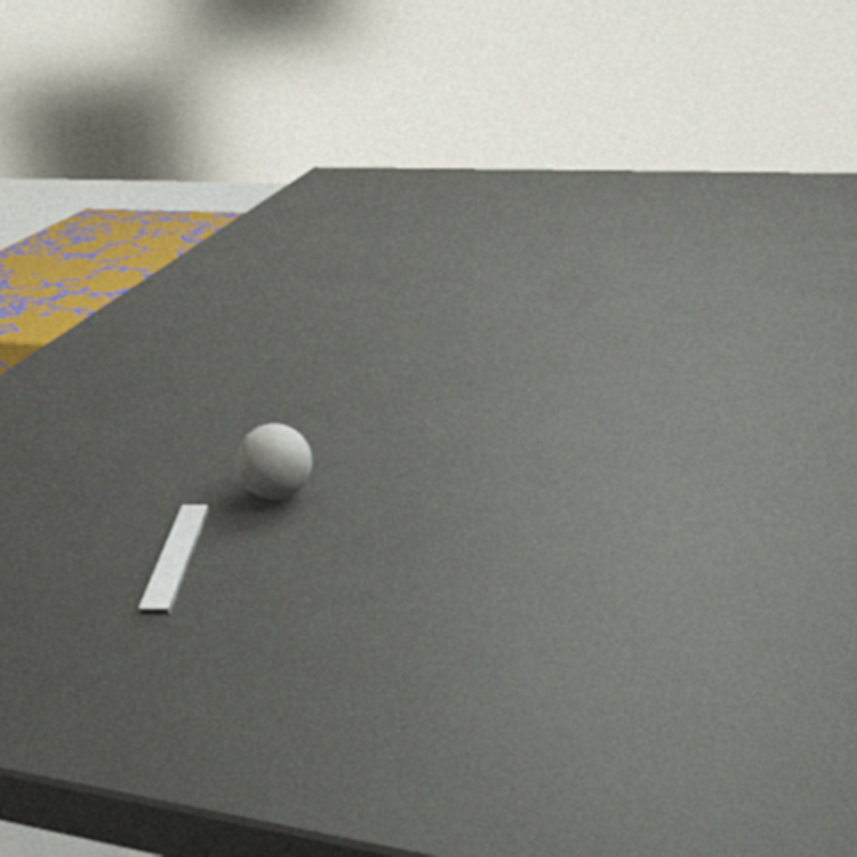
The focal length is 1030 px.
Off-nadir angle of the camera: 64 deg
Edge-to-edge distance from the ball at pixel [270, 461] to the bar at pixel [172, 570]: 2 cm
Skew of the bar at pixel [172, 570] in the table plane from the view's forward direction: 0 deg
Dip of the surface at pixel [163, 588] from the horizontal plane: 1 deg
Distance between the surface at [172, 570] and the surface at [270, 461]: 8 cm
